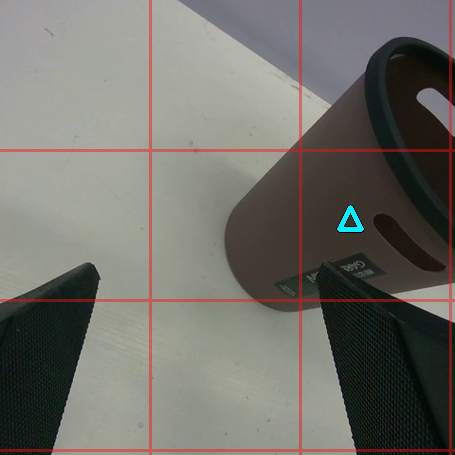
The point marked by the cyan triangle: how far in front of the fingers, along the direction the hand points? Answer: ~10.0 cm
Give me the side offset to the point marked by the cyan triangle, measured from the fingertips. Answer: right by 9.9 cm
